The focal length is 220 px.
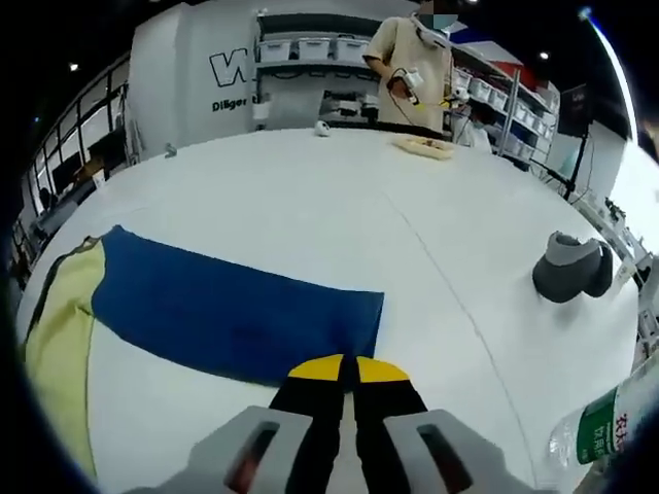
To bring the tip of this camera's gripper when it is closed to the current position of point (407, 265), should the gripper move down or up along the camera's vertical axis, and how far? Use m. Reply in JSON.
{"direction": "up", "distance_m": 0.049}

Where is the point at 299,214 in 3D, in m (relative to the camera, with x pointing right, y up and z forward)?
(-0.055, 0.057, 0.273)

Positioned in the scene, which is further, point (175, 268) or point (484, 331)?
point (175, 268)

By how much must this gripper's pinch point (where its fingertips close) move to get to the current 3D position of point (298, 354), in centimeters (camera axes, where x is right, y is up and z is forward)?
(-4.0, -0.9, 0.5)

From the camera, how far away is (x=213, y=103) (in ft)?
5.499

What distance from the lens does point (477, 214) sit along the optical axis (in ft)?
1.041

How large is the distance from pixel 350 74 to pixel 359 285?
2.688m

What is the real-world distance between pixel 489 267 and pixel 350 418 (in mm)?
225

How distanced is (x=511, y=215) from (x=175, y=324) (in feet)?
1.796

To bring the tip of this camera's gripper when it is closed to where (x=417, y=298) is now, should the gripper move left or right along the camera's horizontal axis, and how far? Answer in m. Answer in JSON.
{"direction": "right", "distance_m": 0.056}

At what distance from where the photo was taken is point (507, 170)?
0.702 metres

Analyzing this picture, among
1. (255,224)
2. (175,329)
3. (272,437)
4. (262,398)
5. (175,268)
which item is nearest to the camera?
(272,437)

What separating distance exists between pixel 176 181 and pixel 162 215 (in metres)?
0.179

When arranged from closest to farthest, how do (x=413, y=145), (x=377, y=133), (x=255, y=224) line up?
(x=255, y=224), (x=413, y=145), (x=377, y=133)

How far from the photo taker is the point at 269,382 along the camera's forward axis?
0.123m

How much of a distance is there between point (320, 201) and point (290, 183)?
0.086 metres

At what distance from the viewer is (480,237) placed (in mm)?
266

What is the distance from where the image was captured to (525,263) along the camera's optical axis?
0.229 m

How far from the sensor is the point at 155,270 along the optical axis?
17.9cm

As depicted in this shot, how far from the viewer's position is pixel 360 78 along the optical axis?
6.160 ft

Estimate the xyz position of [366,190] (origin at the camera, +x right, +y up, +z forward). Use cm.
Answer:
(3.9, 10.9, 33.8)

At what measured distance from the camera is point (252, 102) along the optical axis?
1.825 m

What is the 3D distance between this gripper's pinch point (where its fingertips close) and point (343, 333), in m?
0.020

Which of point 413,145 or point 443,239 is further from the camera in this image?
point 413,145

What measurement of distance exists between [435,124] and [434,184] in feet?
2.513

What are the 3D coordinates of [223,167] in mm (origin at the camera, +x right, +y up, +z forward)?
(-279, 216, 427)

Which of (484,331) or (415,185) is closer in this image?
(484,331)
